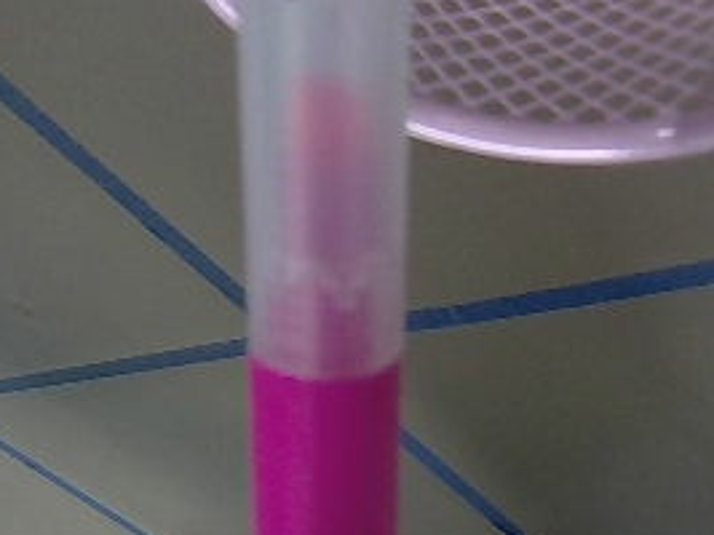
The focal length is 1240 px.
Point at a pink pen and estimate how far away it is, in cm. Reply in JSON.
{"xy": [324, 36], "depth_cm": 10.3}
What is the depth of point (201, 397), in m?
0.505
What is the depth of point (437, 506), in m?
0.531
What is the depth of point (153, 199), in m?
0.383
